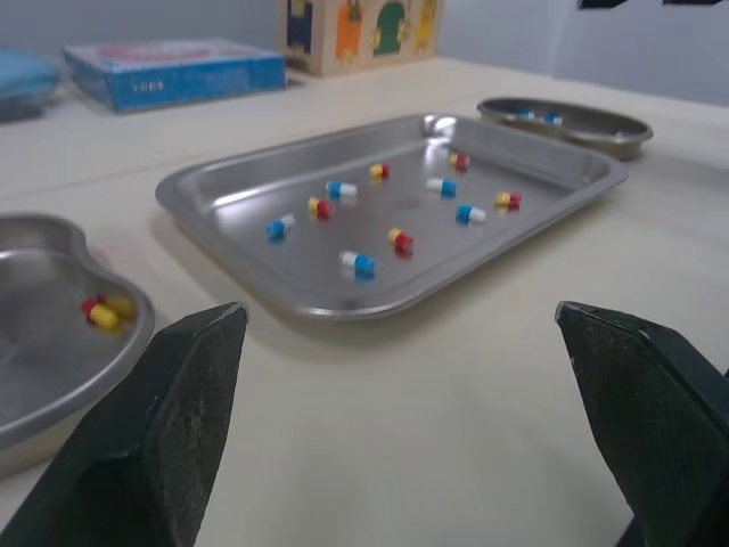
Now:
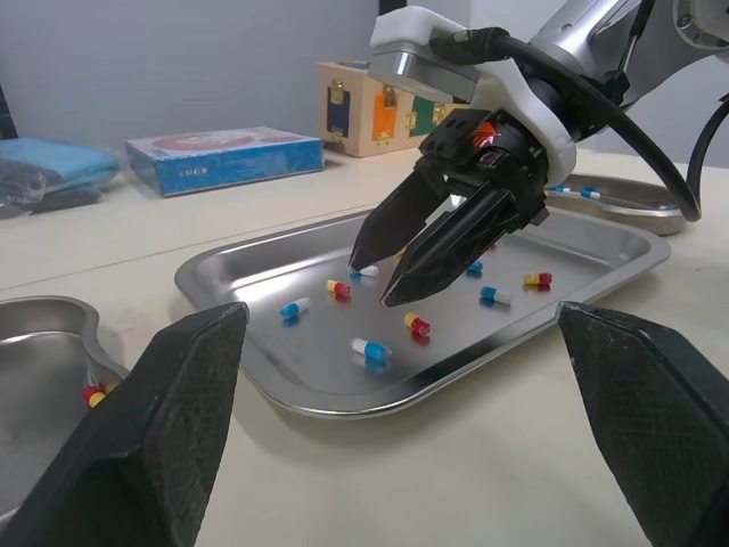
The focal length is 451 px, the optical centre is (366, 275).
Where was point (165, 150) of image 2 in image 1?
[115, 61]
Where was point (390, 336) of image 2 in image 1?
[375, 249]
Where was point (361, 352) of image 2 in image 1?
[351, 265]
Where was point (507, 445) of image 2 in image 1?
[488, 339]
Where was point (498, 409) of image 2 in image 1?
[479, 311]
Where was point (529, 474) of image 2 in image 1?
[508, 361]
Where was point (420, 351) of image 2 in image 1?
[405, 264]
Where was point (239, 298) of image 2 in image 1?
[223, 216]
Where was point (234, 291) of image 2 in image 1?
[217, 208]
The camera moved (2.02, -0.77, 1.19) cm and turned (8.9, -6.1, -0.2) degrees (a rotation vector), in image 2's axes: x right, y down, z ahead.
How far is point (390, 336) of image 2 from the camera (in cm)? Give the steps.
Same point in image 1: (375, 249)
Lens distortion: small
Without the rotation = (375, 249) rotated by (-8.9, 6.1, 0.2) degrees = (423, 319)
Disparity in x = 423 − 390 = 33 px
Pixels from centre = 423 − 366 = 57 px
Depth = (focal length × move right − pixels from centre × move ahead) ÷ disparity = (451 × 2.02 − 57 × 1.19) ÷ 33 = (911.02 − 67.83) ÷ 33 = 843.19 ÷ 33 = 25.6 cm
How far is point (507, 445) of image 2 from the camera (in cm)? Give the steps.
Same point in image 1: (488, 339)
Lens distortion: small
Without the rotation = (488, 339) rotated by (-8.9, 6.1, 0.2) degrees = (546, 417)
Disparity in x = 546 − 507 = 39 px
Pixels from centre = 546 − 366 = 180 px
Depth = (focal length × move right − pixels from centre × move ahead) ÷ disparity = (451 × 2.02 − 180 × 1.19) ÷ 39 = (911.02 − 214.2) ÷ 39 = 696.82 ÷ 39 = 17.9 cm
